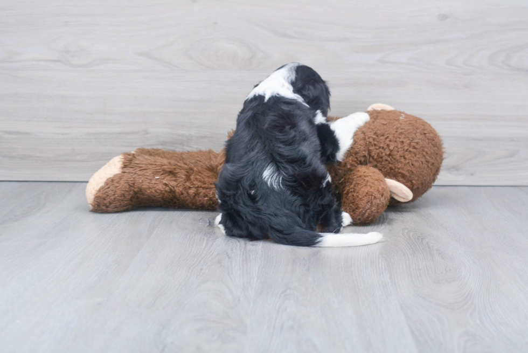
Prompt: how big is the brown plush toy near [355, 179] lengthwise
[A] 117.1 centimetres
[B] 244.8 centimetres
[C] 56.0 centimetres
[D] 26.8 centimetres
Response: [C]

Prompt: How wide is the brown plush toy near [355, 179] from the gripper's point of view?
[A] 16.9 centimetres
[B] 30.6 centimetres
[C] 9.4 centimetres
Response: [A]

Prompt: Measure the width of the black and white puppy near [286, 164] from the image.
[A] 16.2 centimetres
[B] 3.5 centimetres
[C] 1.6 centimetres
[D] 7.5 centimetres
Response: [A]

